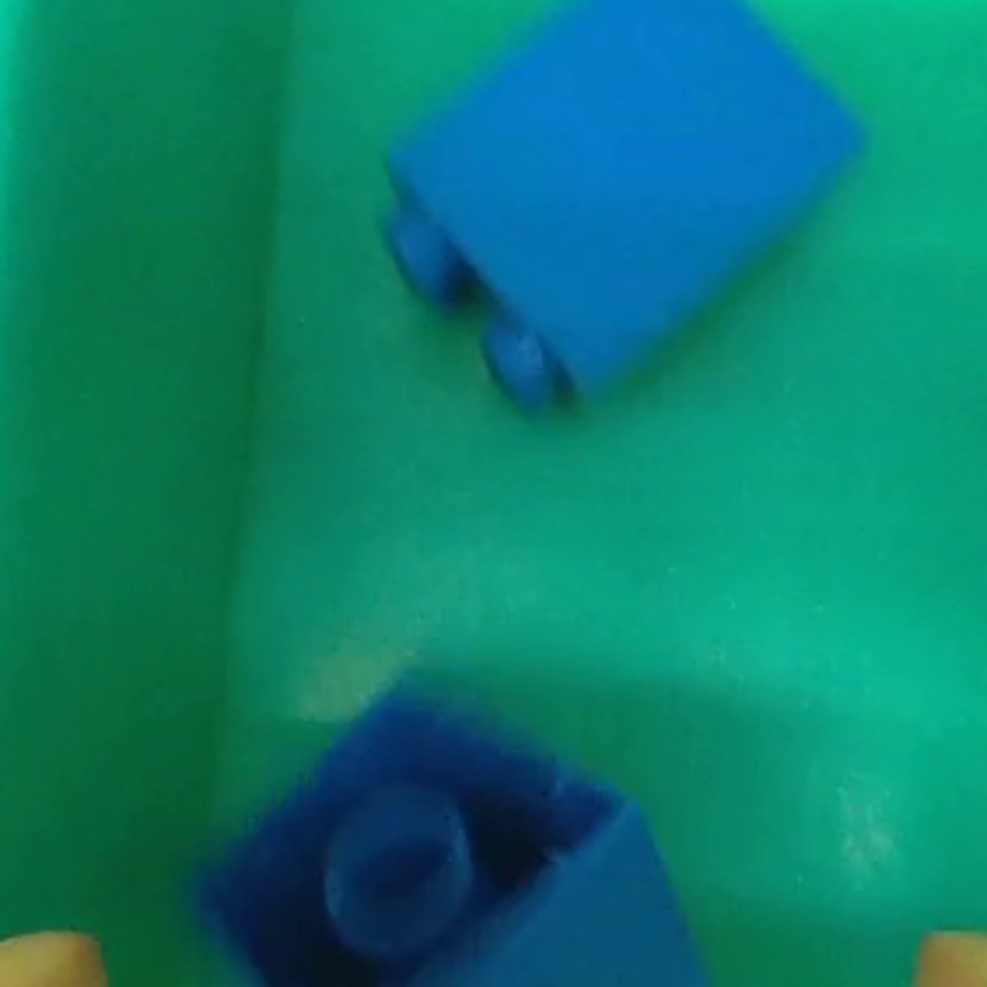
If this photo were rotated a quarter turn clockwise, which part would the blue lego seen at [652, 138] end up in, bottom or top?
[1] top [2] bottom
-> 2
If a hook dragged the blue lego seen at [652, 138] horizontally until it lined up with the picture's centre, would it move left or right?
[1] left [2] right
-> 1
